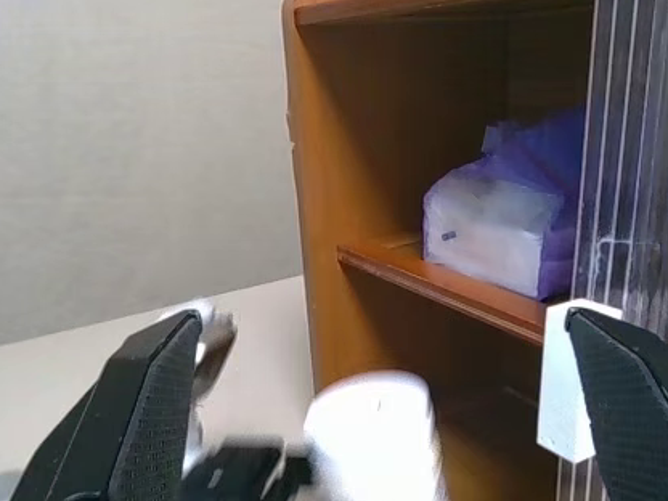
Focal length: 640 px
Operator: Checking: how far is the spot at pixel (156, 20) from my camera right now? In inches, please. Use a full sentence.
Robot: Along the camera's viewing axis, the spot at pixel (156, 20) is 35.2 inches out.
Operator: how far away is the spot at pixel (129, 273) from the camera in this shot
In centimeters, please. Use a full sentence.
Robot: The depth of the spot at pixel (129, 273) is 95.8 centimeters.
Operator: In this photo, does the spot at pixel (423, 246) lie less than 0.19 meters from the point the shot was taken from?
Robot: No.
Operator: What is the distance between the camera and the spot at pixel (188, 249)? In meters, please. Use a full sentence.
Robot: The z-distance from the camera to the spot at pixel (188, 249) is 0.995 meters.
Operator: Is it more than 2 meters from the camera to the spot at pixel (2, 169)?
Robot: No.
